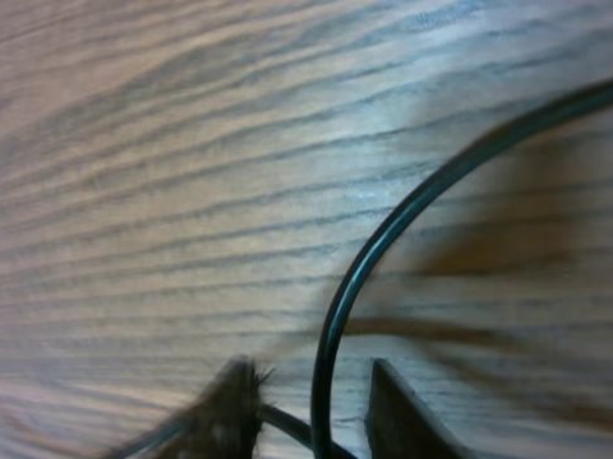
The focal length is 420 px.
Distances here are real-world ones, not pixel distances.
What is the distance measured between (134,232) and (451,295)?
0.362 ft

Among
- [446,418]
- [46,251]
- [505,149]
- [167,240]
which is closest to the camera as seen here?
[505,149]

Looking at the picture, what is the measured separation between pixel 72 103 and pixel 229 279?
0.278ft

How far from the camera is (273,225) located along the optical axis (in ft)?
0.43

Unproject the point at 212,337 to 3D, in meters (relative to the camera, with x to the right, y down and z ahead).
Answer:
(-0.033, 0.039, 0.150)

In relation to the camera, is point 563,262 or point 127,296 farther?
point 127,296

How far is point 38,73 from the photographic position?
151 millimetres

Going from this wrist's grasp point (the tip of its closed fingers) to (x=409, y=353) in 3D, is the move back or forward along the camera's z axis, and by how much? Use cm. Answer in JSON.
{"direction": "forward", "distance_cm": 3.1}

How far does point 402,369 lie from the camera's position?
0.13 meters

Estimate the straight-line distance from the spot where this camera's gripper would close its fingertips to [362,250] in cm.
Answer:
4.2

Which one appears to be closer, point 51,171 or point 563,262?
point 563,262

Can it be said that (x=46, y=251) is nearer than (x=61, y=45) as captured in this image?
No

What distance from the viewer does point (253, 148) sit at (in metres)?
0.13

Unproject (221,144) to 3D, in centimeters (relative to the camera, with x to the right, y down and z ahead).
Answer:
(-2.7, -2.7, 13.2)

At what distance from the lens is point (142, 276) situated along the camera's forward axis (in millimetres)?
155

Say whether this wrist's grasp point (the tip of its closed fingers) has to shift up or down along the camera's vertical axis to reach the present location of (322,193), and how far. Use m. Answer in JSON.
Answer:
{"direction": "up", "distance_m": 0.045}

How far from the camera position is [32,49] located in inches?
5.90

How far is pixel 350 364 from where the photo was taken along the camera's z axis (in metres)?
0.13

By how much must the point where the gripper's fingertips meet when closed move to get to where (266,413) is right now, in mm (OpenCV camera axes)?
(-17, 31, 53)

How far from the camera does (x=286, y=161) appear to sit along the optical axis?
12.6cm

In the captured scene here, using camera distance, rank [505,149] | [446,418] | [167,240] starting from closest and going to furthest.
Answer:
[505,149]
[446,418]
[167,240]

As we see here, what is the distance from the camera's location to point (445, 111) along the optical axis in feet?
0.35

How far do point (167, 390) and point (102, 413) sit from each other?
0.130 feet

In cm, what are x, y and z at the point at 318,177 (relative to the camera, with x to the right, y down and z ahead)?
(0.4, -1.5, 12.4)

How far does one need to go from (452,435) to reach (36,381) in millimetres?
178

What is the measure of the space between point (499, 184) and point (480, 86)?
0.03m
